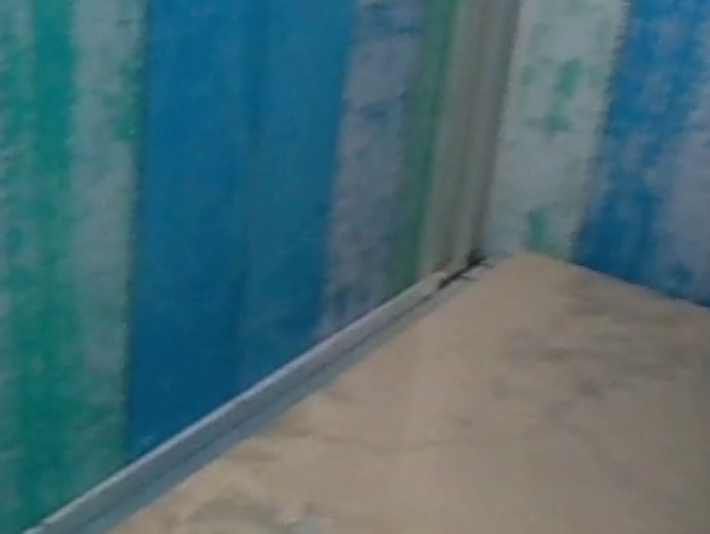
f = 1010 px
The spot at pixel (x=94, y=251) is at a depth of 43.6cm.
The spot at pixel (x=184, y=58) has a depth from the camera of 44.5cm.
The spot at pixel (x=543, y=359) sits 55.3cm from the camera.
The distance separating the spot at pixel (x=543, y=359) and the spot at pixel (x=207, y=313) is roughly 18.3cm.
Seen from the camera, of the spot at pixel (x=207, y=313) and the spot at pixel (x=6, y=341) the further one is the spot at pixel (x=207, y=313).
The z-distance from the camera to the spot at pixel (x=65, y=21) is 38.4cm.
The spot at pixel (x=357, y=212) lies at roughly 61.7cm from the camera.
